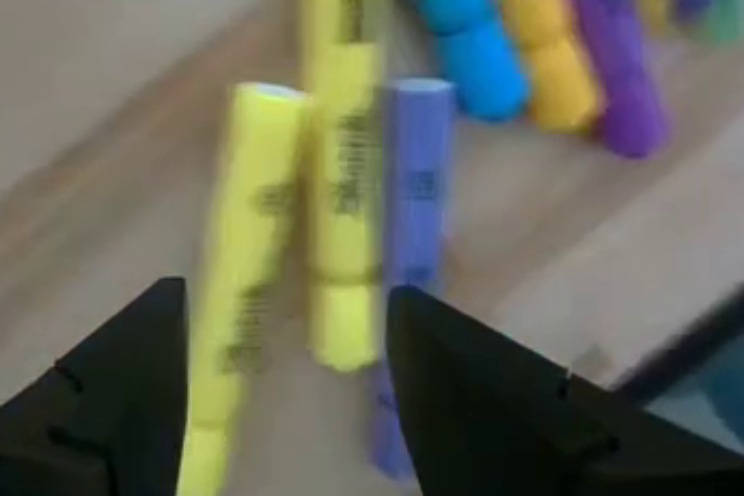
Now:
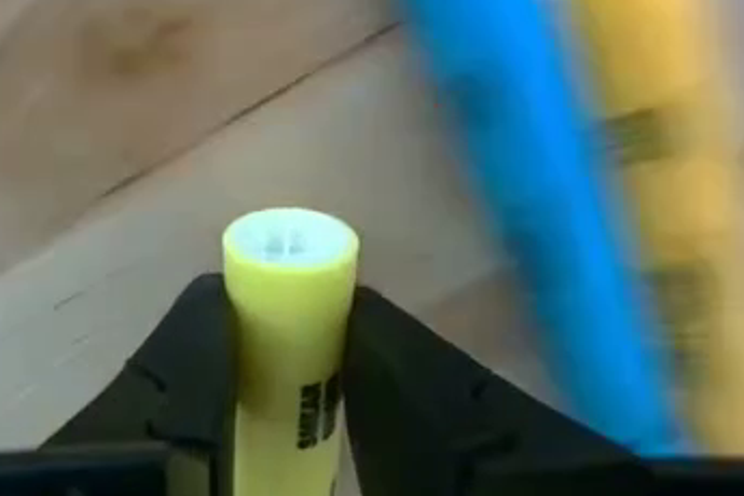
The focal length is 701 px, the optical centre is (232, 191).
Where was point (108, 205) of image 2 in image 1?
out of view
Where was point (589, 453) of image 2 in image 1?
on the gripper
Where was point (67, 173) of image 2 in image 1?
out of view
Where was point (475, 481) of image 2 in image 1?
on the gripper
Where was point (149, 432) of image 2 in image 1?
on the gripper
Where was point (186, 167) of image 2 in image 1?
out of view
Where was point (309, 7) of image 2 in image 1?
out of view
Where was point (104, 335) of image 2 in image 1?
out of view
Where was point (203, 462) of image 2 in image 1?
on the gripper
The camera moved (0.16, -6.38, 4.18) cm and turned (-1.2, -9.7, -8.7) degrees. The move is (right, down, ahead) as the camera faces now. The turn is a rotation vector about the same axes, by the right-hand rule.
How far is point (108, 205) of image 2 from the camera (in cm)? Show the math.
In image 1: out of view, so can't triangulate
Depth ~ 11.3 cm
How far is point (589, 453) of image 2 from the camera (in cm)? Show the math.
In image 1: it moves with the camera, so can't triangulate
Depth ~ 5.9 cm
